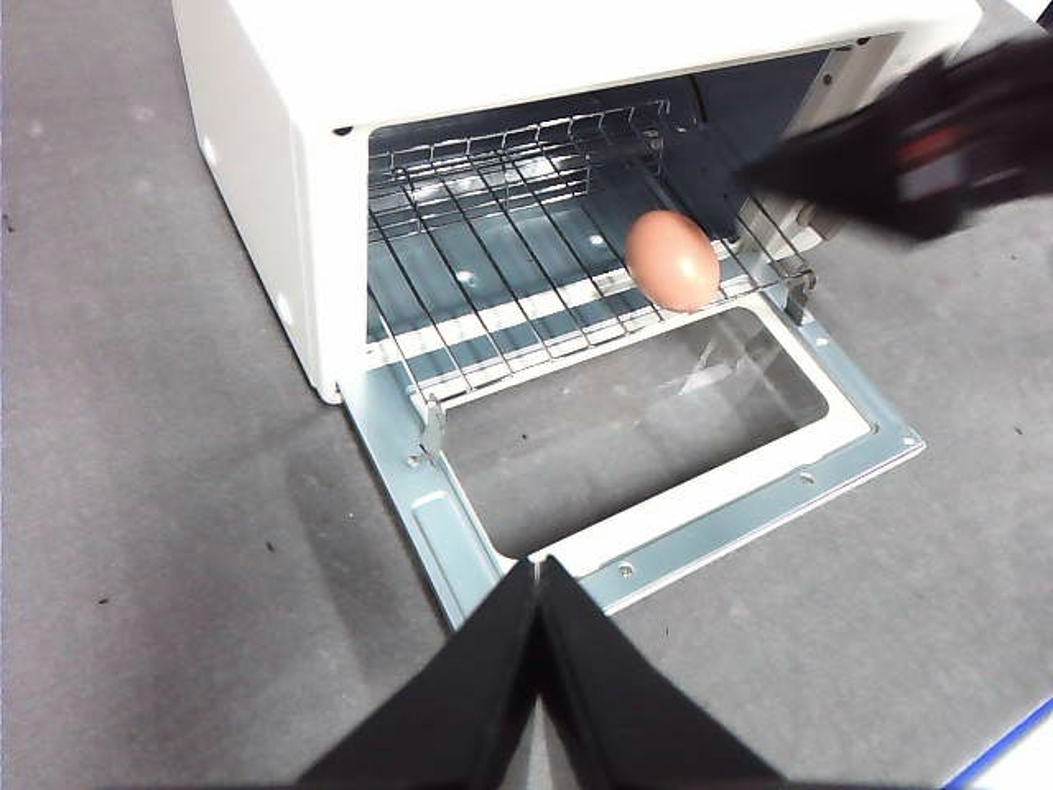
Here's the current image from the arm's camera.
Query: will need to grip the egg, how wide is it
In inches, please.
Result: 1.8 inches
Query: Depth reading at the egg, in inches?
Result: 16.0 inches
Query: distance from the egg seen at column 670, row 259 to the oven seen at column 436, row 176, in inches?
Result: 7.5 inches
